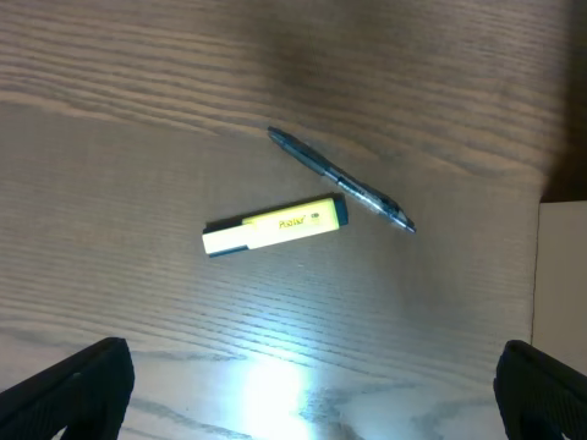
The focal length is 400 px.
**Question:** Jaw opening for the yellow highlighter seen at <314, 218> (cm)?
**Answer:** 2.5 centimetres.

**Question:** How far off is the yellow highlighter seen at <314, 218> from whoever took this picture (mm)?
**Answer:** 317 millimetres.

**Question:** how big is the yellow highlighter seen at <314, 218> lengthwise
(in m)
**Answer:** 0.116 metres.

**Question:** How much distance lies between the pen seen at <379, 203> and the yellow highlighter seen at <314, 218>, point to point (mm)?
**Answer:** 54 millimetres.

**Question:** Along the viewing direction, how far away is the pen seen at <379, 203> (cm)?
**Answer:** 32.3 centimetres.

